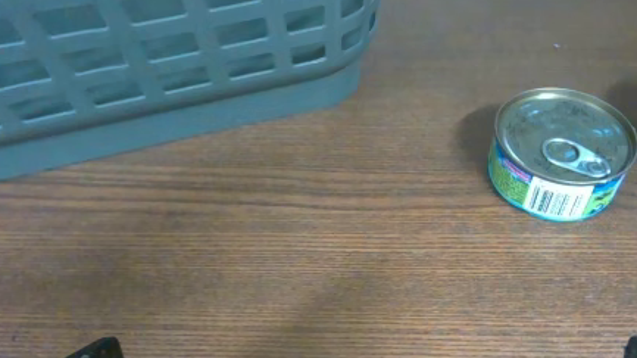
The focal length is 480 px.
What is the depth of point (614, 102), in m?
0.328
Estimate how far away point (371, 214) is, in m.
0.268
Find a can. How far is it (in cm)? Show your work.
Pixel: (565, 145)
Opposite edges: (496, 122), (620, 184)
Size in the image = √((620 − 496)² + (184 − 122)²) = 139 px
Actual size ≈ 7.1 cm
Distance from the camera = focal length × actual size / size in the image = 480 × 7.1 / 139 = 24.5 cm
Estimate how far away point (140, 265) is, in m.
0.248
